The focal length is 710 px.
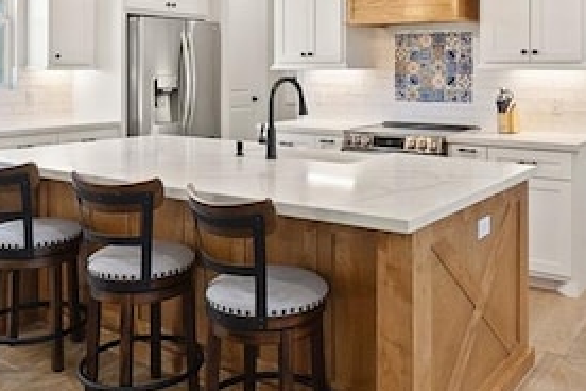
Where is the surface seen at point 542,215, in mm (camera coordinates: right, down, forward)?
(1503, 106, 4407)

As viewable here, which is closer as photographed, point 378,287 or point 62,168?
point 378,287

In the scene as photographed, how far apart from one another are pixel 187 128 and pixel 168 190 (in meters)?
3.52

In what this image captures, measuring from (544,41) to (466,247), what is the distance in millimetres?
2465

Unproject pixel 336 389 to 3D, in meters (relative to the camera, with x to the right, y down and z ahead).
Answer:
(0.16, 0.70, 2.72)

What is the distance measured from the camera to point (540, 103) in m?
5.04

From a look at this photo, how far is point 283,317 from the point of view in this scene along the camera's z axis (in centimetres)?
229

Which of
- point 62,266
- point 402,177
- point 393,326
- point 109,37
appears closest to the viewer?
point 393,326

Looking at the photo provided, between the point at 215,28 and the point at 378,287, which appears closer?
the point at 378,287

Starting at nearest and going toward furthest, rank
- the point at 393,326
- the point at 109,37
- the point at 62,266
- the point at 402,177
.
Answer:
the point at 393,326
the point at 402,177
the point at 62,266
the point at 109,37

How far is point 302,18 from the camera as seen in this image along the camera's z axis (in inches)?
215

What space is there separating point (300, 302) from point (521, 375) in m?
1.36

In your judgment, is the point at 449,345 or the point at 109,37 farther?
the point at 109,37

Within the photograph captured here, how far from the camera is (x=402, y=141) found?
187 inches

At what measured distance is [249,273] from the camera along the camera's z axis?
231 centimetres

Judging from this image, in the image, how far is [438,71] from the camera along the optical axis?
542 cm

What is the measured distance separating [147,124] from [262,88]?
2375mm

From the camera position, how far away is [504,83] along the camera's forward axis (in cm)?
518

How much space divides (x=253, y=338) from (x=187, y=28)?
4.29 m

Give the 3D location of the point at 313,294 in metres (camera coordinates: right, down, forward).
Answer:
(0.06, 0.31, 2.37)

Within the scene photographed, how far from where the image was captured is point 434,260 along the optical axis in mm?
2360

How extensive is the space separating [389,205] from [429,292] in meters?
0.32

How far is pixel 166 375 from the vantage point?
3.20 m
